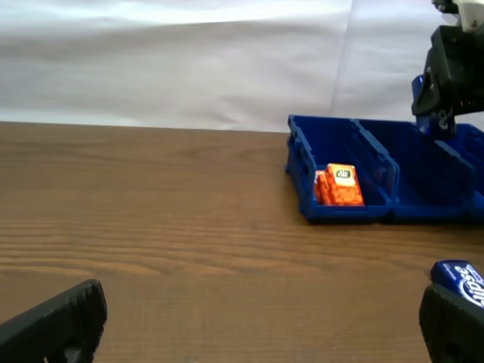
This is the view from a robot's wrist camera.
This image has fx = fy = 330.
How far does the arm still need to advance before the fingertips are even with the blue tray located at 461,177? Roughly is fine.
The blue tray located at 461,177 is 30 cm ahead.
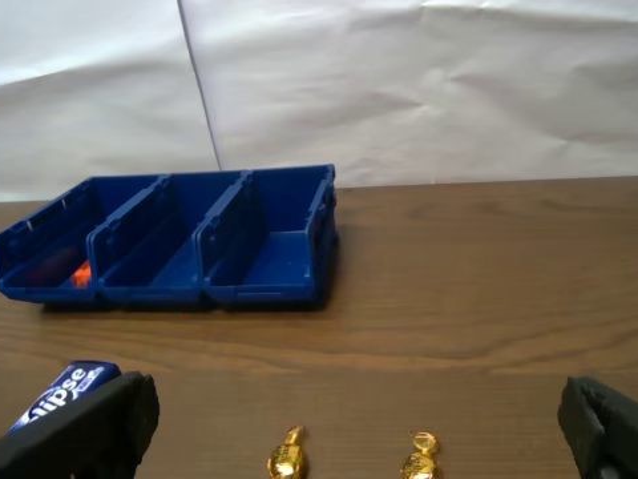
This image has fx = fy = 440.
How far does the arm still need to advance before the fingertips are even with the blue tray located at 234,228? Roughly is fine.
The blue tray located at 234,228 is 31 cm ahead.
